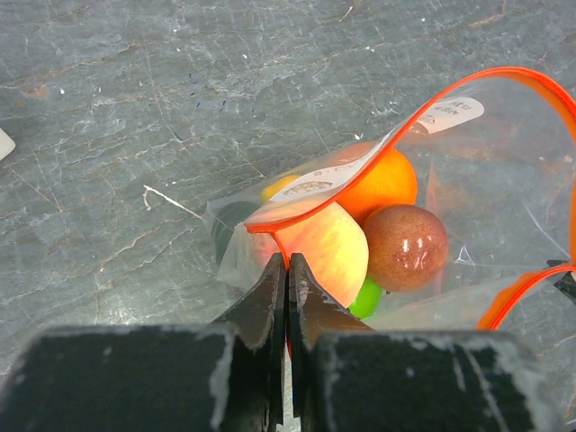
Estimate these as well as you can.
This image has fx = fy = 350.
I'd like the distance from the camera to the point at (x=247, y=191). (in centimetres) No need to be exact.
~36 cm
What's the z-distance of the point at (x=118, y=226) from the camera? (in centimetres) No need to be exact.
~32 cm
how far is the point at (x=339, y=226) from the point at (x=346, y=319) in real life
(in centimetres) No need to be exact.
~12 cm
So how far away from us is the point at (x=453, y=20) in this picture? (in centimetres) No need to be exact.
~50 cm
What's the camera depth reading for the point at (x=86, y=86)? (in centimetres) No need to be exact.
~34 cm
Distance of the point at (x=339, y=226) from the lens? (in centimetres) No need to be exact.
~20 cm
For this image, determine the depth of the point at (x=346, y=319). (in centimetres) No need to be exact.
~8 cm
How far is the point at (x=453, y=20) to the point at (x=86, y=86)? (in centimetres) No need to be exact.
~49 cm
